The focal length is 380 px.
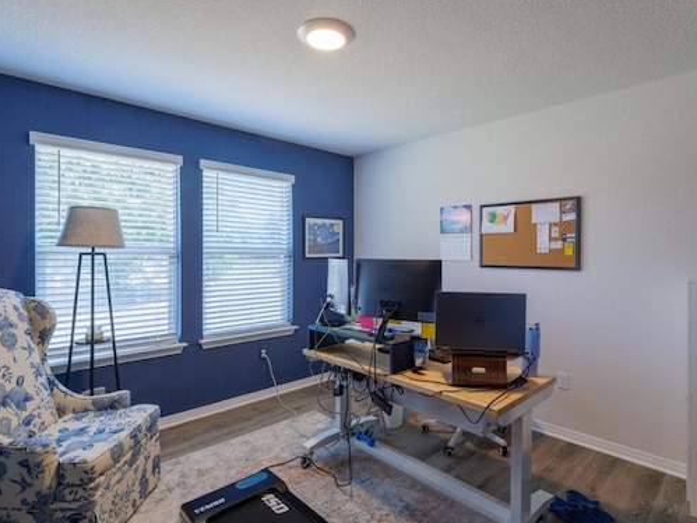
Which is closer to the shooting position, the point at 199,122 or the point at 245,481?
the point at 245,481

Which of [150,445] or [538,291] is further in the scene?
[538,291]

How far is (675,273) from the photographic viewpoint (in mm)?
2306

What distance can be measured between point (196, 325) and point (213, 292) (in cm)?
31

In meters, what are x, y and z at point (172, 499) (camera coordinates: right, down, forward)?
(-0.99, 1.36, 2.25)

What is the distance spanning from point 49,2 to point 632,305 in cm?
370

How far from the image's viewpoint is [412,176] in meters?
3.94

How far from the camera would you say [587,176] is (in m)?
2.68

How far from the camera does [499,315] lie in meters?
1.81

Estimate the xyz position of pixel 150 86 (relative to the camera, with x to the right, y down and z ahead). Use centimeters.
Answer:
(-136, -121, 274)

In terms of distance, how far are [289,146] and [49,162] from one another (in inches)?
77.9

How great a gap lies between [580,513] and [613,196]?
6.56 ft

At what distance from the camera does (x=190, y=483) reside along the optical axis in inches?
94.4

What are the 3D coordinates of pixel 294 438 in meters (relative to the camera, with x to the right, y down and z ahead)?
(-0.40, 1.34, 2.92)

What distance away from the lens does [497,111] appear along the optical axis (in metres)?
3.00

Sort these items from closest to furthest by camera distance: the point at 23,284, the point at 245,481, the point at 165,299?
the point at 245,481, the point at 23,284, the point at 165,299

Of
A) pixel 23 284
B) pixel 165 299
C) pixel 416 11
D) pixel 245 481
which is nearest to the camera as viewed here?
pixel 416 11

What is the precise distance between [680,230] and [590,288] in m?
0.66

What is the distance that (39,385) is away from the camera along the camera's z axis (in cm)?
223

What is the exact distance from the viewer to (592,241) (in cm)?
266

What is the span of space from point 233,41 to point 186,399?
275 centimetres

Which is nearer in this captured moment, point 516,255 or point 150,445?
point 150,445

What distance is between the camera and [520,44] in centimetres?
204
